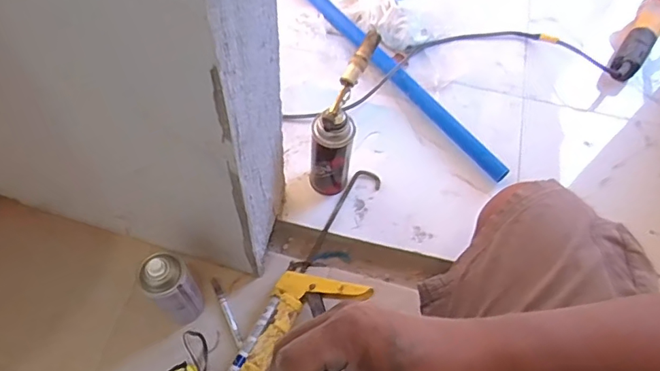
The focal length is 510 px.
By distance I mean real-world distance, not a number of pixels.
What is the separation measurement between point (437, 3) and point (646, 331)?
3.294 ft

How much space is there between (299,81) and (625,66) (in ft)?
2.092

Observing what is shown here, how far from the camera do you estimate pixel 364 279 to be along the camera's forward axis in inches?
33.43

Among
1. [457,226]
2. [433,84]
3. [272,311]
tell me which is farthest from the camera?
[433,84]

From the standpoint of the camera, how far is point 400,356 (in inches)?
11.34

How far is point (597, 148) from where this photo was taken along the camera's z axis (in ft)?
3.150

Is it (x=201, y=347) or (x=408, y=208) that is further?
(x=408, y=208)

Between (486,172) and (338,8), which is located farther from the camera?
(338,8)

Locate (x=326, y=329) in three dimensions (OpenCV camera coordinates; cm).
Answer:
(-0.2, 8.5, 30.0)

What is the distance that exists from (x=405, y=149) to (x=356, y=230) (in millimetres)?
187

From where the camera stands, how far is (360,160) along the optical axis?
931 mm

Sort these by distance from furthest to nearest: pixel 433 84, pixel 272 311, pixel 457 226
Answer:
pixel 433 84 → pixel 457 226 → pixel 272 311

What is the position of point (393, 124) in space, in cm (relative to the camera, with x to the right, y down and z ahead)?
(12.0, -11.6, 96.7)

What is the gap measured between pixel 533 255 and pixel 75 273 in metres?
0.705

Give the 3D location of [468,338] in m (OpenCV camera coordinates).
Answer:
(0.081, 0.090, 0.300)

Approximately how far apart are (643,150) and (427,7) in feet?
1.698

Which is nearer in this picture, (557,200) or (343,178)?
(557,200)

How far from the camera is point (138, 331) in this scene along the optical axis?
819mm

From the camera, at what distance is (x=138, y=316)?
2.705 ft

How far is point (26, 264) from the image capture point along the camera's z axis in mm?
835

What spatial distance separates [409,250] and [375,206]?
9.8cm

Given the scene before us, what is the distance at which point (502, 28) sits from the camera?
1140 millimetres

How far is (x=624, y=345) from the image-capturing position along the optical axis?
301 mm
